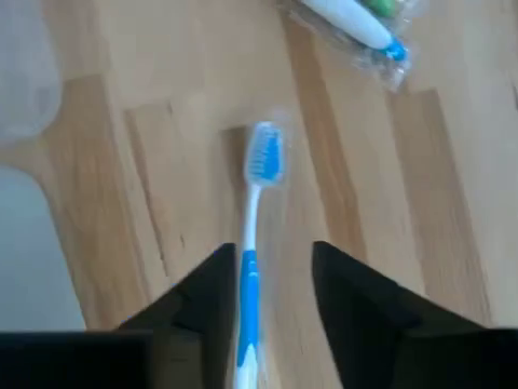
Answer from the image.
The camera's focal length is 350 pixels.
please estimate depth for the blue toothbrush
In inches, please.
6.7

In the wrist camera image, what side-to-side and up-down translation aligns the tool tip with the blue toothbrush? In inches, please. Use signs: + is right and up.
-0.1, +0.4

